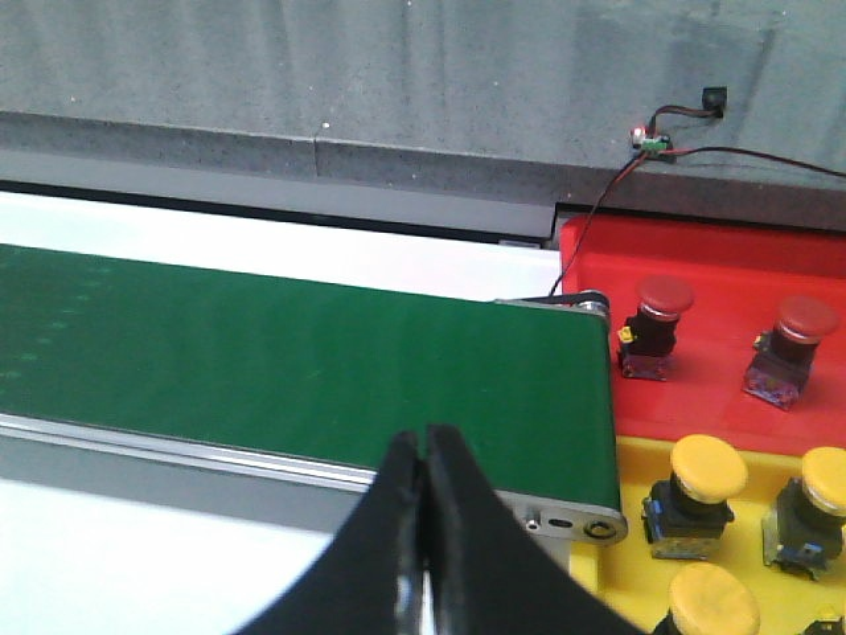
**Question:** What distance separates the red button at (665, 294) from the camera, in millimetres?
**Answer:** approx. 445 millimetres

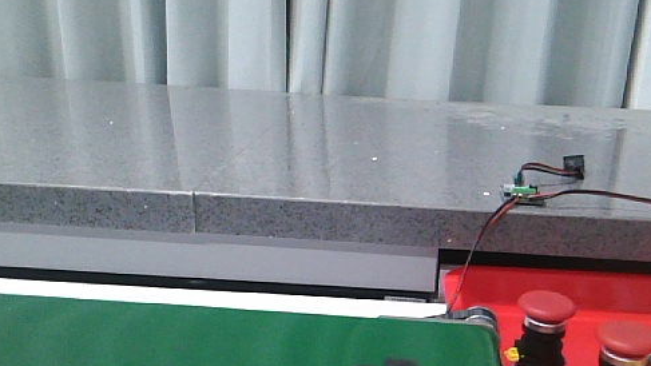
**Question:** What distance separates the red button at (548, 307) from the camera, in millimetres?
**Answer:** approx. 437 millimetres

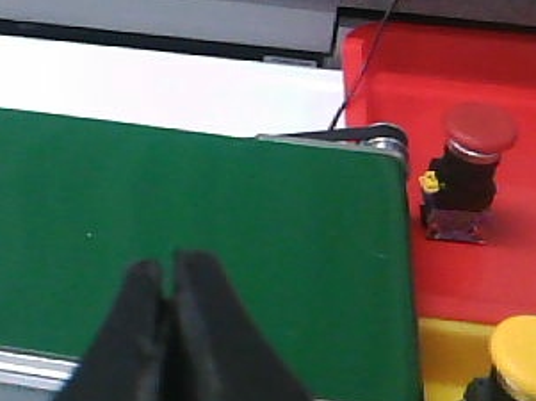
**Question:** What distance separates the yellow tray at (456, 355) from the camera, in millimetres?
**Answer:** approx. 415 millimetres

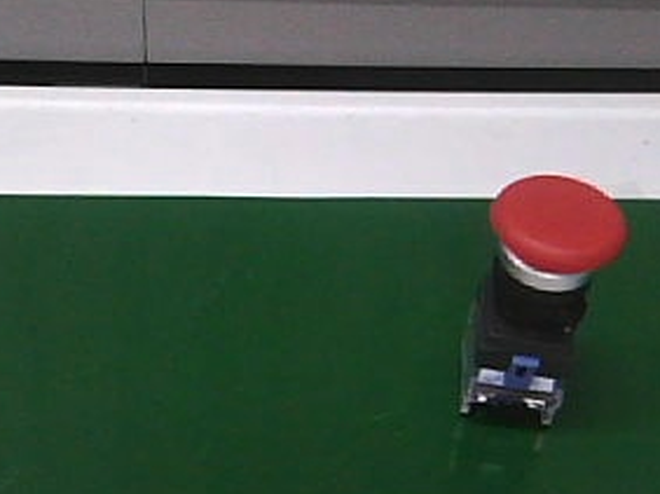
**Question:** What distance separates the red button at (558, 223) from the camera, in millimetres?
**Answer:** approx. 326 millimetres

